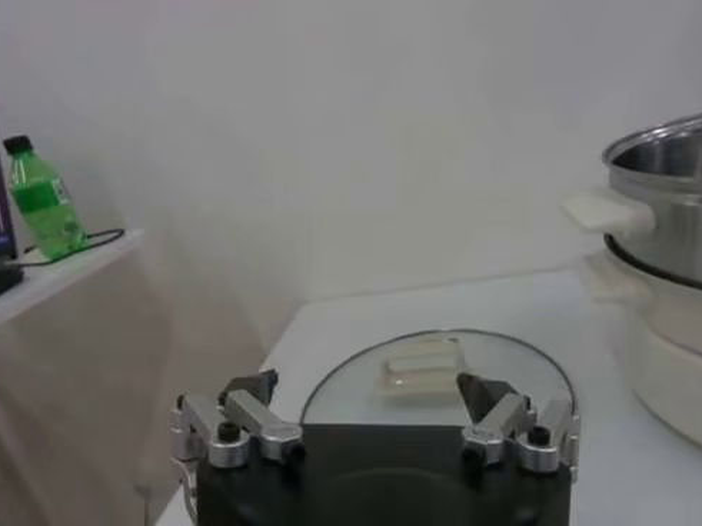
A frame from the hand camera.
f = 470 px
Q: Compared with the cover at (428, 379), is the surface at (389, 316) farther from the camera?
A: Yep
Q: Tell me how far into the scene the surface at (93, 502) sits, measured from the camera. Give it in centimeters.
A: Approximately 125.7 cm
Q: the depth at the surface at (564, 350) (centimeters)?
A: Approximately 52.9 cm
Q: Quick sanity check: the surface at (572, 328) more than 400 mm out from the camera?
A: Yep
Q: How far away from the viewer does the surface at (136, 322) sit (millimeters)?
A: Approximately 957 mm
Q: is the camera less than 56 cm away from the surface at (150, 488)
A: Nope
